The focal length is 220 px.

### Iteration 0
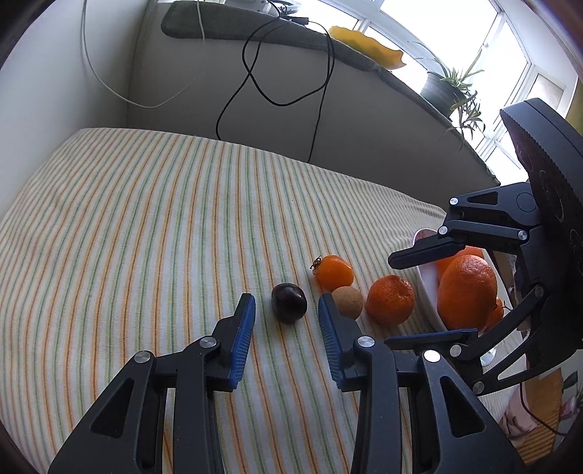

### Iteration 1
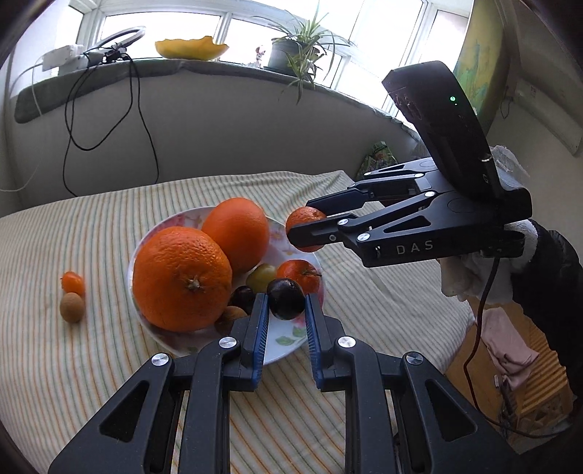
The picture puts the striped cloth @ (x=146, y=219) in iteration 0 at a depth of 134mm.
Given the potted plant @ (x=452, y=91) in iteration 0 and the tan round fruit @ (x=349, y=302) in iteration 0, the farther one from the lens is the potted plant.
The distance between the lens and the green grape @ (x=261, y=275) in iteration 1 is 188mm.
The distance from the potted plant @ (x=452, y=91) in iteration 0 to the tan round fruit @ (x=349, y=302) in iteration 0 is 606mm.
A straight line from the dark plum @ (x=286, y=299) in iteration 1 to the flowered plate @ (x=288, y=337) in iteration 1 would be 64mm long.
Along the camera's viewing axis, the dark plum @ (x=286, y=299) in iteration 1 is 111mm out.
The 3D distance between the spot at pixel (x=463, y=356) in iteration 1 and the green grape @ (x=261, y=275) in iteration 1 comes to 300mm.
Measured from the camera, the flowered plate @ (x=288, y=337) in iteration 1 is 158mm away.
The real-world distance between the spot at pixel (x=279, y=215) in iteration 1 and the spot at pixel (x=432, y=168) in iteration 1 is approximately 219mm.
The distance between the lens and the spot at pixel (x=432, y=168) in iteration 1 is 141mm.
